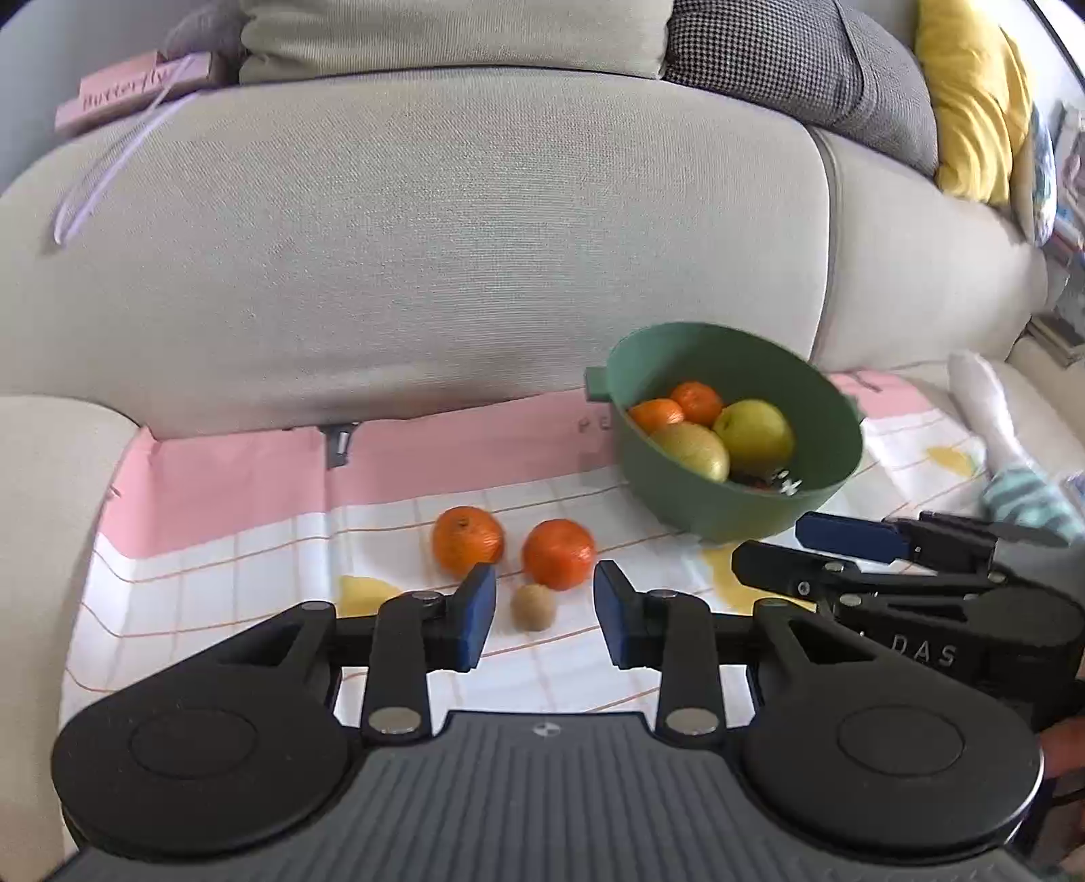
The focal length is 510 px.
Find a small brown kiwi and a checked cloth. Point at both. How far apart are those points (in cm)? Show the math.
Small brown kiwi: pixel (534, 606), depth ≈ 27.9 cm
Checked cloth: pixel (238, 543), depth ≈ 30.4 cm
Difference in the image plane ≈ 21.1 cm
Depth difference = 30.4 - 27.9 = 2.5 cm
Distance = sqrt(difference in the image plane^2 + depth difference^2) = sqrt(21.1^2 + 2.5^2) = 21.2 cm
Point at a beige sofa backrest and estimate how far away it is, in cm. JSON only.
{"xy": [421, 258], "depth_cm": 37.9}
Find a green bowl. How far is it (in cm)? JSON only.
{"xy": [692, 503], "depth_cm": 29.9}
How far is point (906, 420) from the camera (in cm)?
48.7
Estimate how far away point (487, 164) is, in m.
0.365
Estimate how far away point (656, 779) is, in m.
0.050
